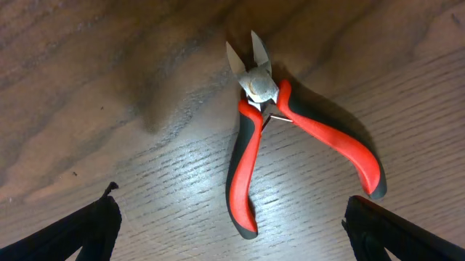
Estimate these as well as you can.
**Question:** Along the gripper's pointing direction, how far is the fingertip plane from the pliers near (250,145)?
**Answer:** ~2.4 centimetres.

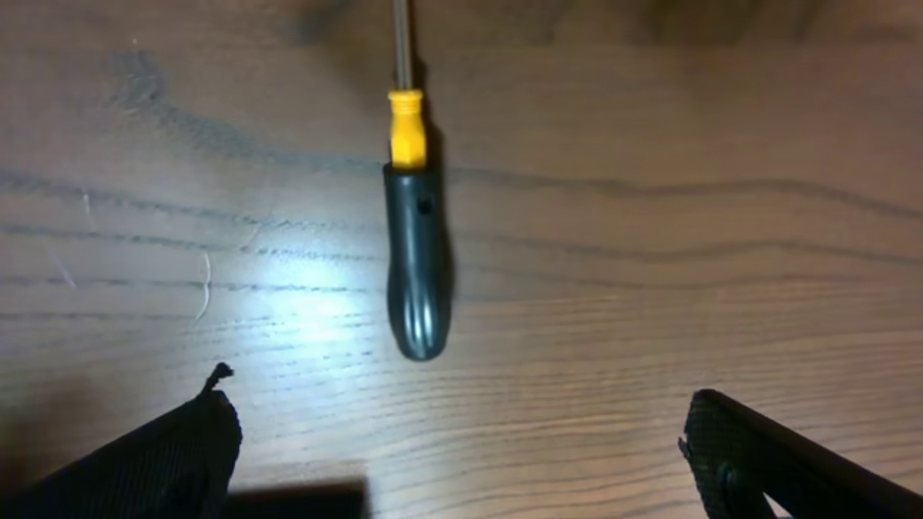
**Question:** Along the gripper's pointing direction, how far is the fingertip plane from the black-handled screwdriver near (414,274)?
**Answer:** ~7.3 centimetres.

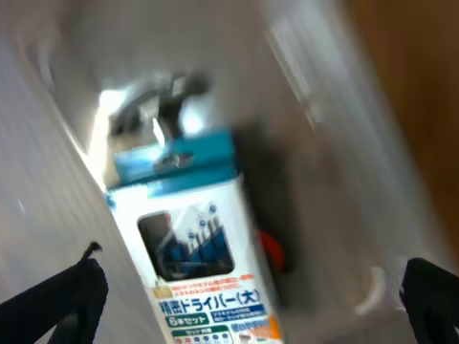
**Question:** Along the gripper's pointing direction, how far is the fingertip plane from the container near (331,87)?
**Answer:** ~12.4 centimetres.

